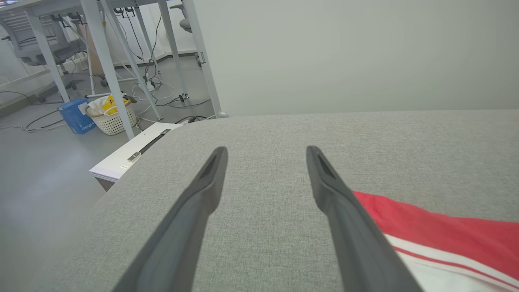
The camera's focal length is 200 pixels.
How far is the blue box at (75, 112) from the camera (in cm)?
135.9
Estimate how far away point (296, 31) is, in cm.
52.7
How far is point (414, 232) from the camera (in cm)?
17.2
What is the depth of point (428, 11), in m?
0.439
